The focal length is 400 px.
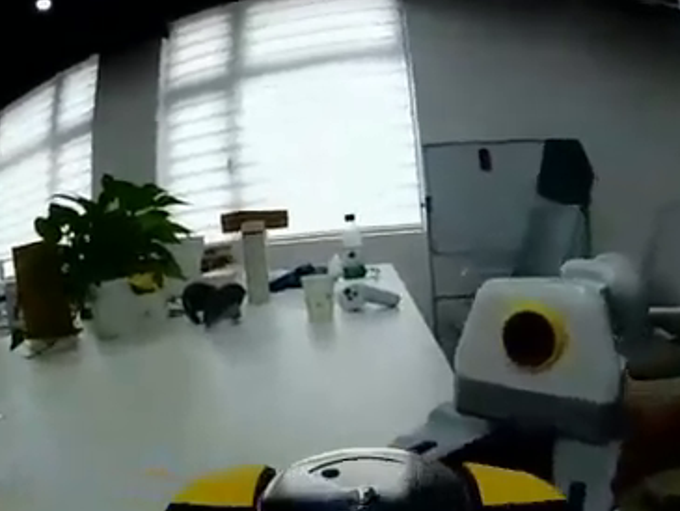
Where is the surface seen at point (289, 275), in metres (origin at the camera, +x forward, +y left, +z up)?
(1.280, 0.165, -0.063)

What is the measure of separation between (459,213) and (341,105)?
994 mm

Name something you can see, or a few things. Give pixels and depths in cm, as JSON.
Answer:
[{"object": "leafy green potted plant", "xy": [110, 247], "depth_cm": 77.0}, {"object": "long white table", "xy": [190, 413], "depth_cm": 37.7}]

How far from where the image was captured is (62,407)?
0.385 meters

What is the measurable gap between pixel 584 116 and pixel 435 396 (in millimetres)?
2317

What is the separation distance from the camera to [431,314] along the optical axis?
7.212 feet

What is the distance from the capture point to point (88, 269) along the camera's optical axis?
2.455ft

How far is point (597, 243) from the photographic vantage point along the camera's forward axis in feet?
6.459

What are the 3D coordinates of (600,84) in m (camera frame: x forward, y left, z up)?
(1.900, -1.600, 1.134)

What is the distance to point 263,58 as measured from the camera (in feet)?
7.758

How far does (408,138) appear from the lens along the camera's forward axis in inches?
88.61

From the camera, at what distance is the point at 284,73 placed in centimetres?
234.8

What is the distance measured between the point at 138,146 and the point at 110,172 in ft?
1.008

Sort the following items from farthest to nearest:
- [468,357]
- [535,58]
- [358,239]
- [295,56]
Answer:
[295,56], [535,58], [358,239], [468,357]

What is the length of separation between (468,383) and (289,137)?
2.377 metres

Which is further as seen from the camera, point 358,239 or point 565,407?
point 358,239

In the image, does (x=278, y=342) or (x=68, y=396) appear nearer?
(x=68, y=396)

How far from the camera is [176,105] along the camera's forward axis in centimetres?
248.1
